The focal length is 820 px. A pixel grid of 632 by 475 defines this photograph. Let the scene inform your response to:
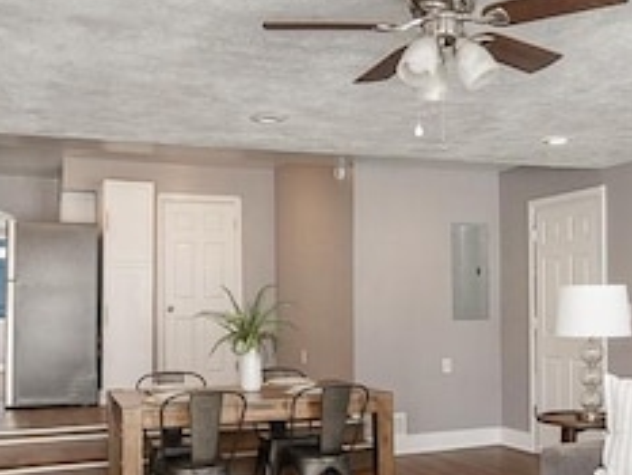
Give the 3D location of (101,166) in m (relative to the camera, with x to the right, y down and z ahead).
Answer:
(-2.00, -0.64, 7.79)

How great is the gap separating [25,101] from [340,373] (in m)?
3.75

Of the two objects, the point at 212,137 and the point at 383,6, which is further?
the point at 212,137

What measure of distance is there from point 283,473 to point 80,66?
298 cm

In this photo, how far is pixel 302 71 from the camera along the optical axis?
349 centimetres

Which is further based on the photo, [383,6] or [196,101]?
[196,101]

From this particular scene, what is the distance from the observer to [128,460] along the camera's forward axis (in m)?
4.11

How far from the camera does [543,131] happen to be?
4735 millimetres

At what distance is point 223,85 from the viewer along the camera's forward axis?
3.72 metres

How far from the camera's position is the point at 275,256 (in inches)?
321

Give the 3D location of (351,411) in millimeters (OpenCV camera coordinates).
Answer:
(202, 992, 4625)

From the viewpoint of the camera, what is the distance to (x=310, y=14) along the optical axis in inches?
112

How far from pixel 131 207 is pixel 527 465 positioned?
4.14 m

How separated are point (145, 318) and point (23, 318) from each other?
112 cm

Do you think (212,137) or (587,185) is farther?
(587,185)

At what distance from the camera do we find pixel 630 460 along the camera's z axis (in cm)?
346

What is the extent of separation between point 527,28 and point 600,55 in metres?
0.48

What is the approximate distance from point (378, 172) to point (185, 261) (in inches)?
84.8

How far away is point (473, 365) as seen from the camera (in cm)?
707

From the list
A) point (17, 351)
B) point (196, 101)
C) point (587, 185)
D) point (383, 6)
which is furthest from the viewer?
point (17, 351)

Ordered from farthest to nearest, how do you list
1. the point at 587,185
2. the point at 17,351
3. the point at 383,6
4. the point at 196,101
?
the point at 17,351, the point at 587,185, the point at 196,101, the point at 383,6

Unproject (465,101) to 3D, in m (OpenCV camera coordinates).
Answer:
(0.73, -0.66, 4.06)

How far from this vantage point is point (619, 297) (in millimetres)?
4476
